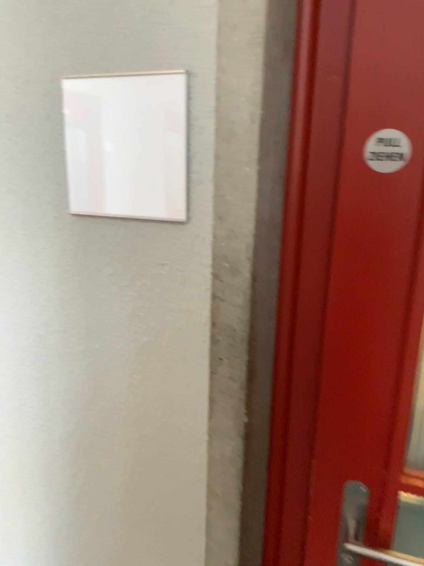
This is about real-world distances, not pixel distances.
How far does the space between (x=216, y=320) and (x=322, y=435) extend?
28 centimetres

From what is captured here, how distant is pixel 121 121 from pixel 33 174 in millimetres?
196

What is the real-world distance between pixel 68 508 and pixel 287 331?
596 millimetres

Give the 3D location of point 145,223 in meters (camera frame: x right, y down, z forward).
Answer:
(-0.10, -0.09, 0.75)

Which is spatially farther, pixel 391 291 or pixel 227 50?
pixel 391 291

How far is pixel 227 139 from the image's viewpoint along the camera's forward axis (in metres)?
0.64

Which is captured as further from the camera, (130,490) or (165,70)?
(130,490)

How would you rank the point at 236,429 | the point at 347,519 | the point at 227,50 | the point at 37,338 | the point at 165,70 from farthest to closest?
the point at 37,338 → the point at 347,519 → the point at 236,429 → the point at 165,70 → the point at 227,50

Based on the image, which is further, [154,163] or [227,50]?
[154,163]

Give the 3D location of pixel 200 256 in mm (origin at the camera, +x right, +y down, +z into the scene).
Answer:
(-16, -31, 720)

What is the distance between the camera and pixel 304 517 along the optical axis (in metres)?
0.86

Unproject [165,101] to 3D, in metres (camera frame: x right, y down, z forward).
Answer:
(-0.07, -0.26, 0.69)

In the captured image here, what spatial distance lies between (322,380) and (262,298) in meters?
0.18

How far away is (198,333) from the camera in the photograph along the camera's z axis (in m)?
0.75

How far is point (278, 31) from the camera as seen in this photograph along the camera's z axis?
633 millimetres

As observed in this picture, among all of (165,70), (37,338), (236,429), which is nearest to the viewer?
(165,70)

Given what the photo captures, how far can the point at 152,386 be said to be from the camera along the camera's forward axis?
2.68 ft

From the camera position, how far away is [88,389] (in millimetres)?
868

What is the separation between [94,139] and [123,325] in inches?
12.2

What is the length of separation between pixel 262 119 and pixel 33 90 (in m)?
0.39

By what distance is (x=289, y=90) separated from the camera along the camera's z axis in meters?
0.65

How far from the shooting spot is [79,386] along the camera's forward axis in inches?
34.4

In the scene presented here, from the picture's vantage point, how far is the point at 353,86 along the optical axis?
642 mm
